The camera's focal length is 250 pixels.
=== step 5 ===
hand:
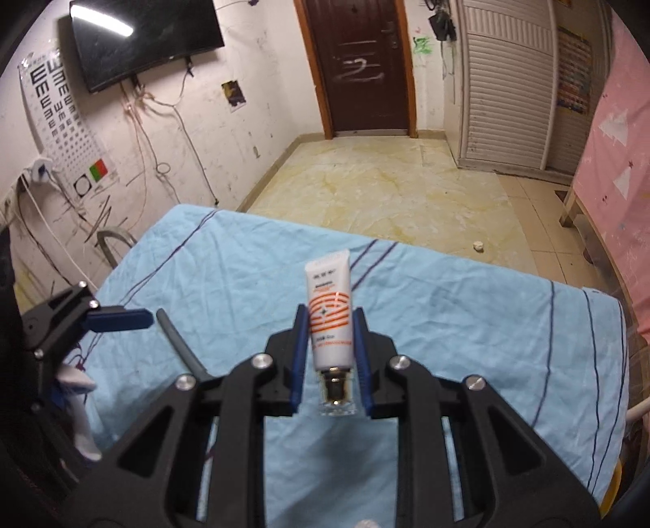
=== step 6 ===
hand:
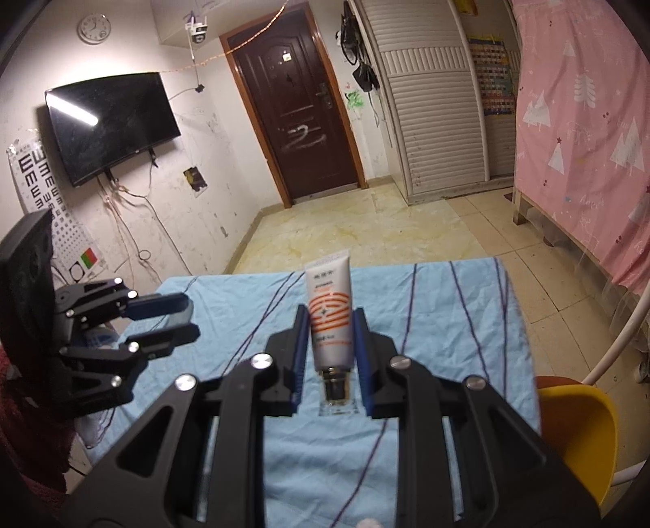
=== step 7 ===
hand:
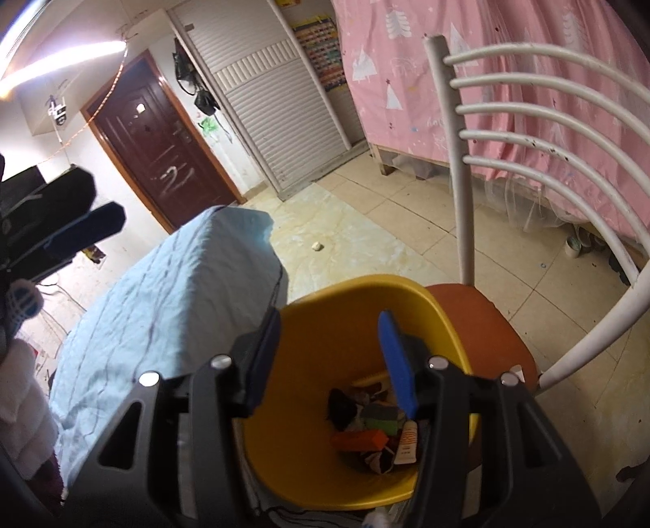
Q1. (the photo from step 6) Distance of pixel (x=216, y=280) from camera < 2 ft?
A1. yes

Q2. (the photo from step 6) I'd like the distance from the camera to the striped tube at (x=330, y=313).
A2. Somewhere near 0.4 ft.

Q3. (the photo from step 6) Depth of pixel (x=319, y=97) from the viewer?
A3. That's 6.7 ft.

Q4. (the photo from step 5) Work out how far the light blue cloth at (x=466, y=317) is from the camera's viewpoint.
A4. Roughly 0.5 ft.

